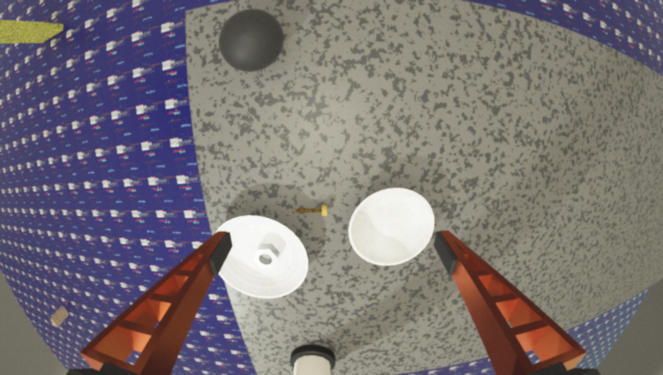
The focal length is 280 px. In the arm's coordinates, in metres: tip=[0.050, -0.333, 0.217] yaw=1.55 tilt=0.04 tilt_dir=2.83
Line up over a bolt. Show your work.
Bolt: at (313, 210)
Where the gripper would land: (330, 141)
Error right in the picture ≈ -0.023 m
Error up in the picture ≈ -0.091 m
Picture right, in the arm's axes = (cos(yaw), sin(yaw)) = (cos(1.55), sin(1.55)) = (0.021, 1.000)
Picture up, in the arm's axes = (-sin(yaw), cos(yaw)) = (-1.000, 0.021)
Move = error right × picture right + error up × picture up = -0.023 × (0.021, 1.000) + (-0.091) × (-1.000, 0.021) = (0.091, -0.025) m
Target = tip + move = (0.050, -0.333) + (0.091, -0.025) = (0.141, -0.358) m
Length of the move = √(0.091² + (-0.025)²) = 0.094 m
Lined up already (within 0.02 m)? 0.094 ≥ 0.02, so no
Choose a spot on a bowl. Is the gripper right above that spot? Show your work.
Bowl: at (391, 226)
Where the gripper would land: (330, 141)
Error right in the picture ≈ 0.083 m
Error up in the picture ≈ -0.119 m
Picture right, in the arm's axes = (cos(yaw), sin(yaw)) = (cos(1.55), sin(1.55)) = (0.021, 1.000)
Picture up, in the arm's axes = (-sin(yaw), cos(yaw)) = (-1.000, 0.021)
Move = error right × picture right + error up × picture up = 0.083 × (0.021, 1.000) + (-0.119) × (-1.000, 0.021) = (0.121, 0.081) m
Target = tip + move = (0.050, -0.333) + (0.121, 0.081) = (0.171, -0.252) m
Length of the move = √(0.121² + 0.081²) = 0.146 m
Lined up (within 0.02 m)? 0.146 ≥ 0.02, so no
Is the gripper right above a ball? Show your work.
Ball: at (251, 40)
Where the gripper would land: (330, 141)
Error right in the picture ≈ -0.077 m
Error up in the picture ≈ 0.117 m
Picture right, in the arm's axes = (cos(yaw), sin(yaw)) = (cos(1.55), sin(1.55)) = (0.021, 1.000)
Picture up, in the arm's axes = (-sin(yaw), cos(yaw)) = (-1.000, 0.021)
Move = error right × picture right + error up × picture up = -0.077 × (0.021, 1.000) + 0.117 × (-1.000, 0.021) = (-0.119, -0.075) m
Target = tip + move = (0.050, -0.333) + (-0.119, -0.075) = (-0.069, -0.408) m
Length of the move = √((-0.119)² + (-0.075)²) = 0.141 m
Lined up (within 0.02 m)? 0.141 ≥ 0.02, so no
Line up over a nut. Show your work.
Nut: at (263, 260)
Where the gripper would land: (330, 141)
Error right in the picture ≈ -0.098 m
Error up in the picture ≈ -0.170 m
Picture right, in the arm's axes = (cos(yaw), sin(yaw)) = (cos(1.55), sin(1.55)) = (0.021, 1.000)
Picture up, in the arm's axes = (-sin(yaw), cos(yaw)) = (-1.000, 0.021)
Move = error right × picture right + error up × picture up = -0.098 × (0.021, 1.000) + (-0.170) × (-1.000, 0.021) = (0.168, -0.102) m
Target = tip + move = (0.050, -0.333) + (0.168, -0.102) = (0.218, -0.435) m
Length of the move = √(0.168² + (-0.102)²) = 0.197 m
Lined up already (within 0.02 m)? 0.197 ≥ 0.02, so no
